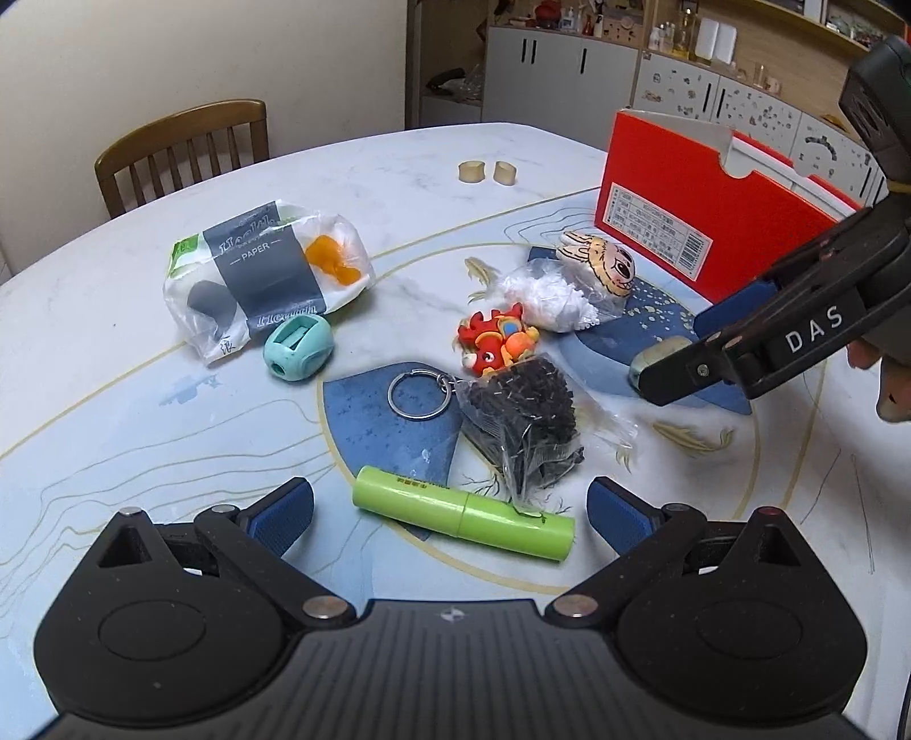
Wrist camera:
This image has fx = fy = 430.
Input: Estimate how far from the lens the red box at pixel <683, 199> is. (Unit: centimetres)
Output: The depth is 25.9 centimetres.
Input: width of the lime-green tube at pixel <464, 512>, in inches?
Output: About 0.7 inches across.
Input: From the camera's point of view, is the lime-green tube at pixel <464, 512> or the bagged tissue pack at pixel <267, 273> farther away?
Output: Looks like the bagged tissue pack.
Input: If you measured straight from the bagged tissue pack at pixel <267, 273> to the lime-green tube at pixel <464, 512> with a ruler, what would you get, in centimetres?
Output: 15.6 centimetres
